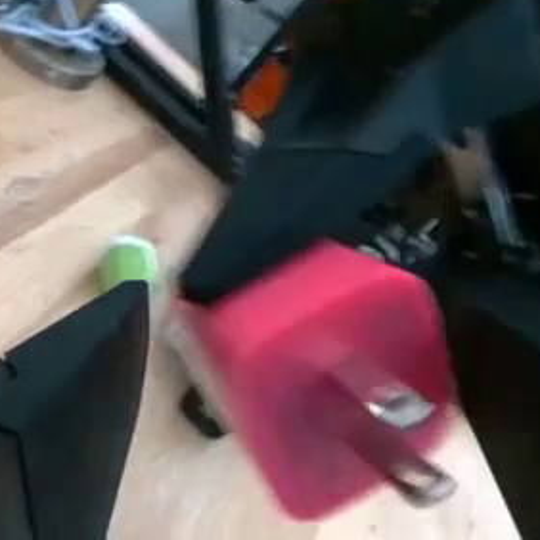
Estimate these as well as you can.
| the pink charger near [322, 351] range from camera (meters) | 0.09 |
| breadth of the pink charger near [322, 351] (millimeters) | 35 |
